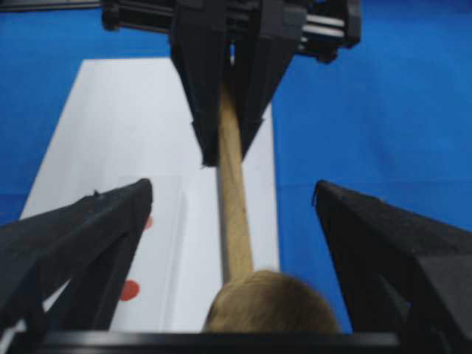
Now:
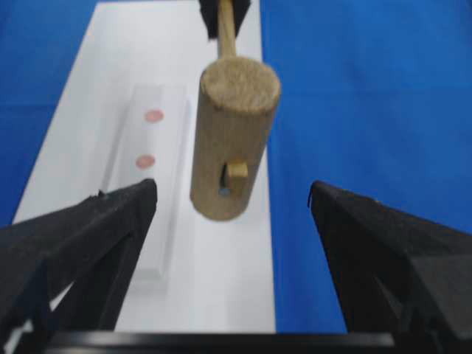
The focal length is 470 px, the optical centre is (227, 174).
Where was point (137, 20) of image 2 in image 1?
[130, 82]
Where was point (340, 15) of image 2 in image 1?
[363, 78]
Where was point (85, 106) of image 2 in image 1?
[62, 197]
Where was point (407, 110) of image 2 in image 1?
[451, 210]
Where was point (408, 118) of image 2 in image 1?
[453, 220]
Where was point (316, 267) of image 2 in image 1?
out of view
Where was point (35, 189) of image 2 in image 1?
out of view
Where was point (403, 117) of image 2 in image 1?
[446, 219]
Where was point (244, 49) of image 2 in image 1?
hidden
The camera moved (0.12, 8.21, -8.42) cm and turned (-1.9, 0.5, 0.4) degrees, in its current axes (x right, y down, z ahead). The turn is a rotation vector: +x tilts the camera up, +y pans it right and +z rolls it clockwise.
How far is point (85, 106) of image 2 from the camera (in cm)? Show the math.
Match in image 1: (62, 197)
Lens distortion: small
Without the rotation = (62, 197) rotated by (1.9, -0.5, -0.4) degrees = (58, 183)
Disparity in y = 183 − 106 = 77 px
Pixels from centre = 183 − 174 = 9 px
Depth = (focal length × move down − pixels from centre × move ahead) / disparity = (470 × 8.21 − 9 × (-8.42)) / 77 = (3858.7 − (-75.78)) / 77 = 3934.48 / 77 = 51.1 cm
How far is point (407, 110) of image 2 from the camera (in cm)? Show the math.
Match in image 1: (451, 210)
Lens distortion: small
Without the rotation = (451, 210) rotated by (1.9, -0.5, -0.4) degrees = (446, 193)
Disparity in y = 193 − 110 = 83 px
Pixels from centre = 193 − 174 = 19 px
Depth = (focal length × move down − pixels from centre × move ahead) / disparity = (470 × 8.21 − 19 × (-8.42)) / 83 = (3858.7 − (-159.98)) / 83 = 4018.68 / 83 = 48.4 cm
